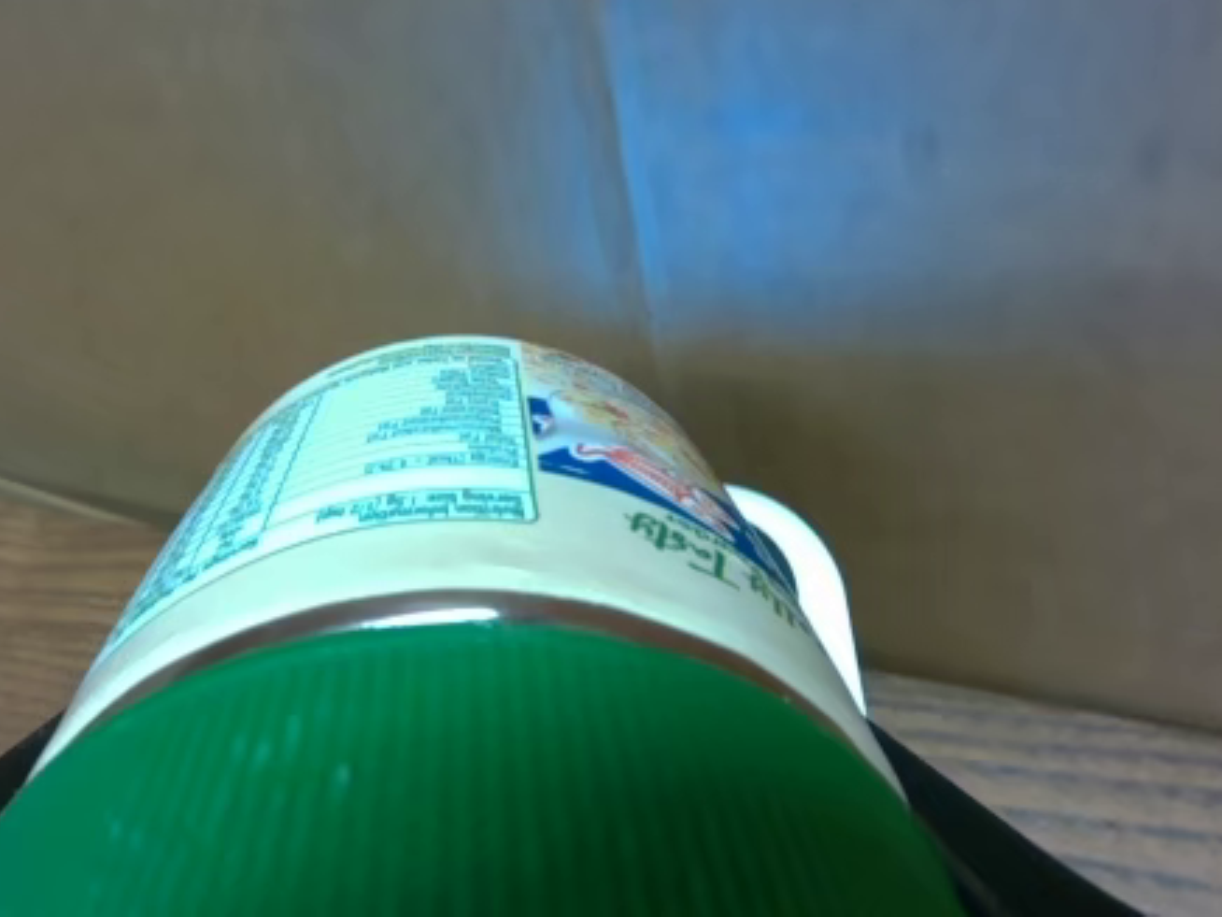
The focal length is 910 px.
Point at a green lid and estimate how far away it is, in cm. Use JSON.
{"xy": [458, 766], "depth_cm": 5.3}
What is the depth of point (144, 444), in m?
0.305
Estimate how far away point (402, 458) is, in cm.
8.1
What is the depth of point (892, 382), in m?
0.164
